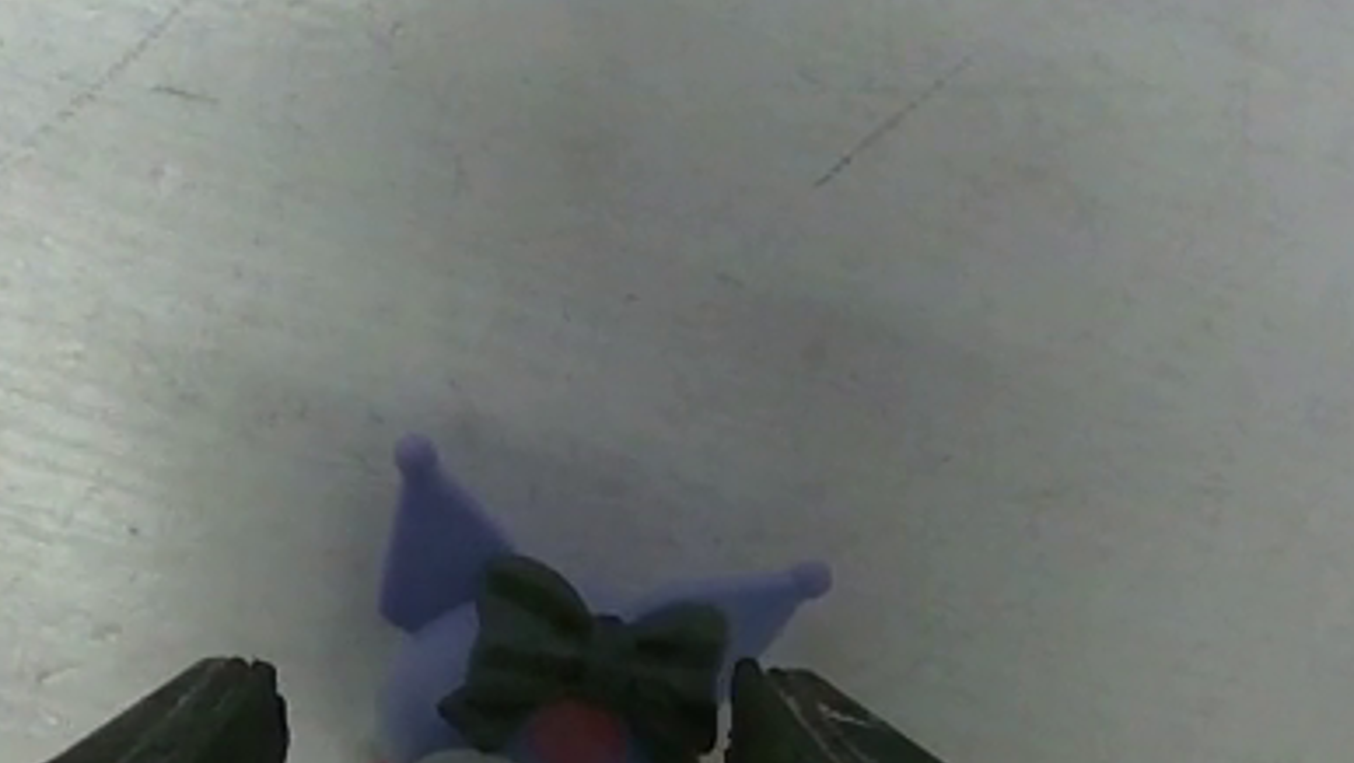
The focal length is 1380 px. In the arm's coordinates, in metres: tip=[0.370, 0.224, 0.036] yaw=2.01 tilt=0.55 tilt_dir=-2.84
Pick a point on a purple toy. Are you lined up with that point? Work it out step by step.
Purple toy: pixel (551, 719)
Going straight down, the gripper lands at: (480, 627)
Error right in the picture ≈ 0.007 m
Error up in the picture ≈ -0.008 m
Picture right, in the arm's axes = (cos(yaw), sin(yaw)) = (cos(2.01), sin(2.01)) = (-0.425, 0.905)
Picture up, in the arm's axes = (-sin(yaw), cos(yaw)) = (-0.905, -0.425)
Move = error right × picture right + error up × picture up = 0.007 × (-0.425, 0.905) + (-0.008) × (-0.905, -0.425) = (0.004, 0.010) m
Goal = tip + move = (0.370, 0.224) + (0.004, 0.010) = (0.374, 0.234) m
Distance to move = √(0.004² + 0.010²) = 0.011 m
Lined up (within 0.02 m)? 0.011 < 0.02, so yes
